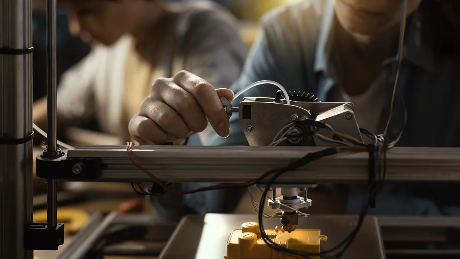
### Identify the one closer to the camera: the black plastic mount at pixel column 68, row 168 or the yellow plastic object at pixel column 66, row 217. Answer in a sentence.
Of the two, the black plastic mount at pixel column 68, row 168 and the yellow plastic object at pixel column 66, row 217, the one nearest the camera is the black plastic mount.

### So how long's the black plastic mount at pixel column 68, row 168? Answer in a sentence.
The estimated length of the black plastic mount at pixel column 68, row 168 is 6.0 cm.

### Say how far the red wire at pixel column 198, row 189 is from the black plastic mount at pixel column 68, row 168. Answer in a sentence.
The distance separating the red wire at pixel column 198, row 189 and the black plastic mount at pixel column 68, row 168 is roughly 12.1 cm.

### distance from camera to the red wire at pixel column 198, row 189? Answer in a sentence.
From the lens, the red wire at pixel column 198, row 189 is about 61.5 cm away.

